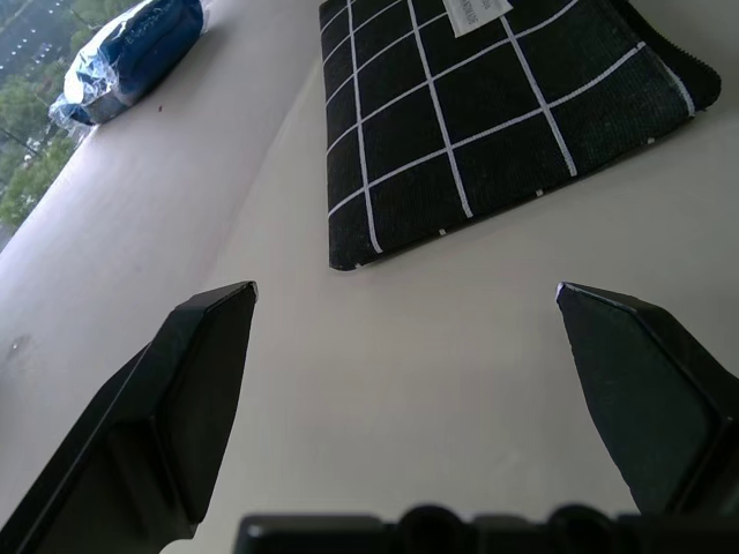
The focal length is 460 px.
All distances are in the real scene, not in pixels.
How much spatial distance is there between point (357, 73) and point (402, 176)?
8.4 cm

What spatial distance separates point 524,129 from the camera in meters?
0.165

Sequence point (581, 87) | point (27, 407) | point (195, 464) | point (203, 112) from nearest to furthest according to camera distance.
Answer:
1. point (195, 464)
2. point (581, 87)
3. point (27, 407)
4. point (203, 112)

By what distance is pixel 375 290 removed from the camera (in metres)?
0.171

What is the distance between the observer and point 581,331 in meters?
0.095

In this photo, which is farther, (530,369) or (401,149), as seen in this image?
(401,149)

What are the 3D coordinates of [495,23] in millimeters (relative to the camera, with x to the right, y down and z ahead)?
(55, -111, 195)

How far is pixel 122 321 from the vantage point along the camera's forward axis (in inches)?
10.44

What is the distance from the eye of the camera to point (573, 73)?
0.537 feet

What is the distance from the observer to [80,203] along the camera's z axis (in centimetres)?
43.3

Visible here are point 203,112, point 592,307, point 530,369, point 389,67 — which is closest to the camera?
point 592,307

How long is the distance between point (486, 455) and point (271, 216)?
0.162 meters

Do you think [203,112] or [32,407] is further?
[203,112]

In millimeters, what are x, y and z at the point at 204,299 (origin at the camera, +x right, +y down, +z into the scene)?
(-31, 4, 85)

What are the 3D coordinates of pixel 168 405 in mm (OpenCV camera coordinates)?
(-27, 17, 61)

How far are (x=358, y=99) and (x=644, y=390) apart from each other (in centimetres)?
19.0

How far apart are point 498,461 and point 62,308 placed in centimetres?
32.5

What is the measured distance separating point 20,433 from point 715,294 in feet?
1.106

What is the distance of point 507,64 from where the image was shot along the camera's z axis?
18.1cm

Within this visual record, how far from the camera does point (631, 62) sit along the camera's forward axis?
0.500 feet

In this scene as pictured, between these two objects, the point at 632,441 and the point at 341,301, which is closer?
the point at 632,441

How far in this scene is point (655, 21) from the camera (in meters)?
0.158

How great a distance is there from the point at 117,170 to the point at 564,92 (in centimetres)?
40.7
